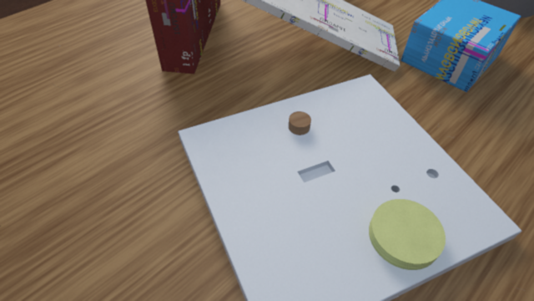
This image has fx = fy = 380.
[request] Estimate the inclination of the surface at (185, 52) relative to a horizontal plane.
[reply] approximately 90 degrees
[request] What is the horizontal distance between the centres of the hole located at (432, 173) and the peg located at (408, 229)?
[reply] approximately 6.3 cm
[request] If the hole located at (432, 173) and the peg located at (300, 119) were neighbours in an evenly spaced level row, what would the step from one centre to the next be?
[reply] approximately 10.9 cm
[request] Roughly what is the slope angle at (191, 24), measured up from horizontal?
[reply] approximately 90 degrees
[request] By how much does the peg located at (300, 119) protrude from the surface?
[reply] approximately 0.9 cm
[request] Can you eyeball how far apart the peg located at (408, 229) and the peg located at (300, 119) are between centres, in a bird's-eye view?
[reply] approximately 11.8 cm
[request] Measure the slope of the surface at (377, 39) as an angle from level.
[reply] approximately 22 degrees
